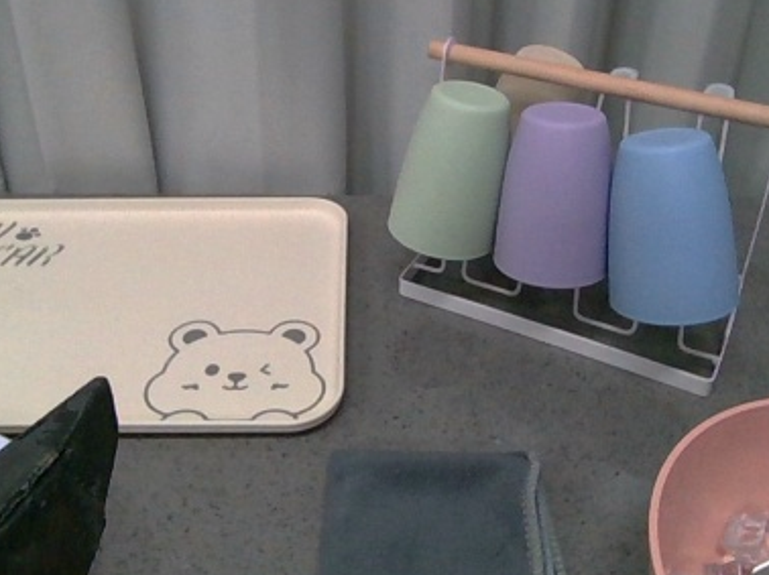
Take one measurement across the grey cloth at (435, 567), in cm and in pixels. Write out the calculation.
Actual size ≈ 12.2 cm
Edge pixels: (318, 566), (564, 569)
Size in the image = √((564 - 318)² + (569 - 566)²) = 246 px
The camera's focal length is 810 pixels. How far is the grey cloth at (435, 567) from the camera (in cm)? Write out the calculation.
Depth = focal length · actual size / size in the image = 810 · 12.2 / 246 = 40.2 cm
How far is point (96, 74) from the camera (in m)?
0.687
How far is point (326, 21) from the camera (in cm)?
68.4
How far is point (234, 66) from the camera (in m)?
0.684
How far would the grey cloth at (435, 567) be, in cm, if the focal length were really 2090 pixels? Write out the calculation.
Depth = focal length · actual size / size in the image = 2090 · 12.2 / 246 = 103.7 cm
